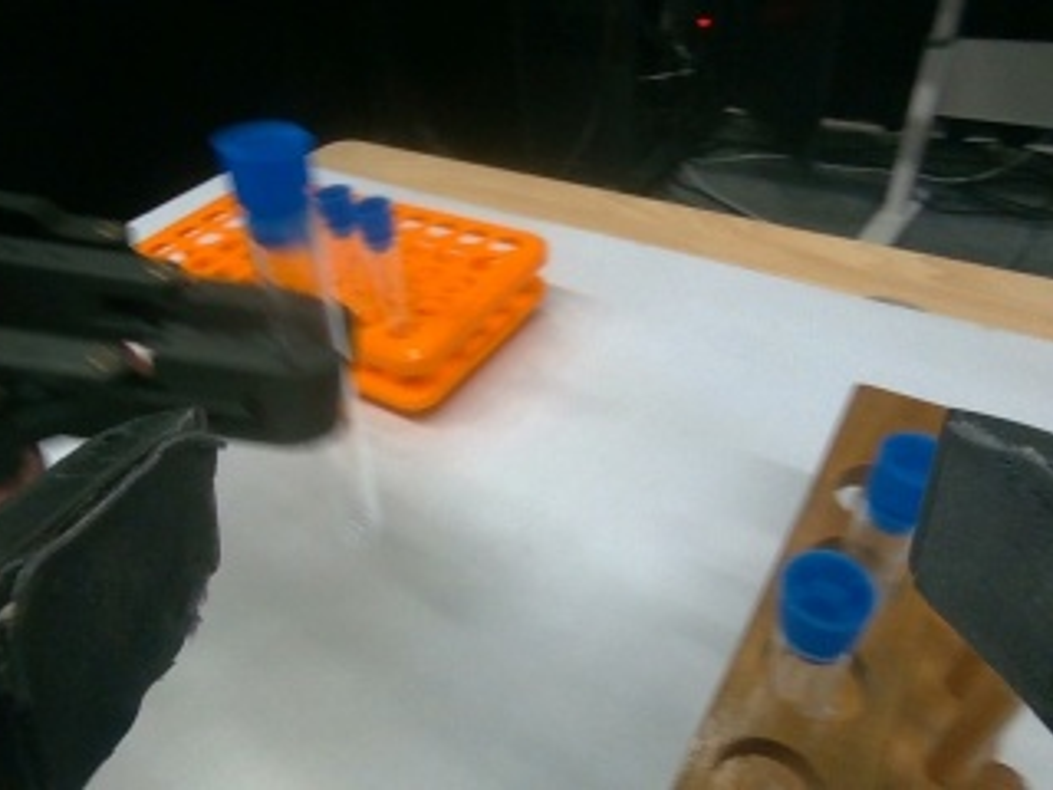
The distance between the lens and the blue cap at pixel (827, 584) is five inches.
